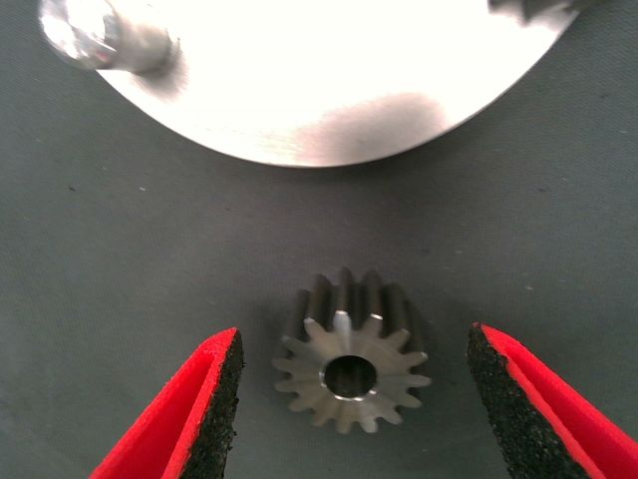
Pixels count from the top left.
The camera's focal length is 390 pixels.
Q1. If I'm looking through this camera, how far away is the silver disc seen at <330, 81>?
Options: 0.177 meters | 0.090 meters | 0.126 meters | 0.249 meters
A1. 0.090 meters

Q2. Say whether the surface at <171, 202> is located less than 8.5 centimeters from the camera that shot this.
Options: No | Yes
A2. No

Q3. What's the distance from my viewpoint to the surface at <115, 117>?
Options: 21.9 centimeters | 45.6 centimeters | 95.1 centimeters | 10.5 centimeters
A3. 10.5 centimeters

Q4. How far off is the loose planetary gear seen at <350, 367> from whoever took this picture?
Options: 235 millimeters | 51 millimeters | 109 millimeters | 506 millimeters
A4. 109 millimeters

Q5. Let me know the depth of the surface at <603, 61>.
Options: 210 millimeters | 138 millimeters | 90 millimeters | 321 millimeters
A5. 90 millimeters

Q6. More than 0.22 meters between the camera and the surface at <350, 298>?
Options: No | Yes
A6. No

